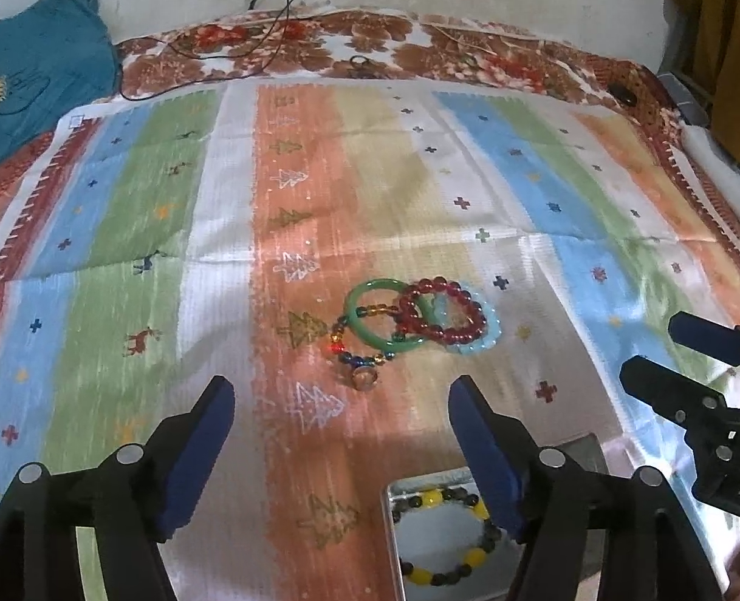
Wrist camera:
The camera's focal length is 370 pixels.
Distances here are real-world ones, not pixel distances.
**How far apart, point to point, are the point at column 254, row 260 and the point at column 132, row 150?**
Roughly 30.2 centimeters.

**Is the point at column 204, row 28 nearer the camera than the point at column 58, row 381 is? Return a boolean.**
False

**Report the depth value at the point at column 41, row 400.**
Roughly 21.4 centimeters.

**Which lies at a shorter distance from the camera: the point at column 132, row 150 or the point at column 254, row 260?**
The point at column 254, row 260.

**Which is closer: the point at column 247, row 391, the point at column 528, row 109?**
The point at column 247, row 391.

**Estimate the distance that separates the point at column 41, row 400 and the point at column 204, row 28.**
Roughly 87.2 centimeters.

